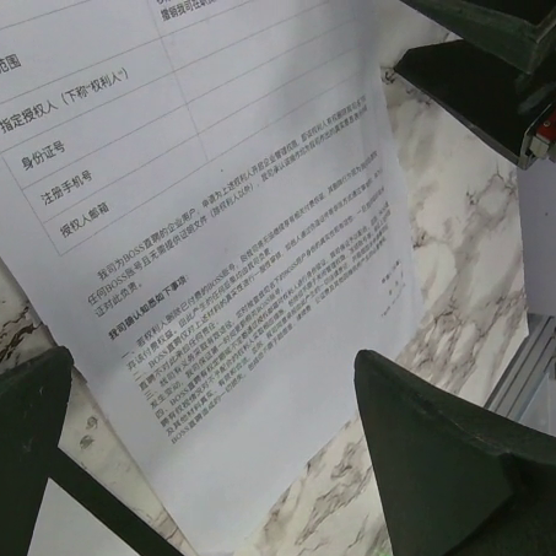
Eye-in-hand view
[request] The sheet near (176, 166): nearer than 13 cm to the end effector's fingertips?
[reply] yes
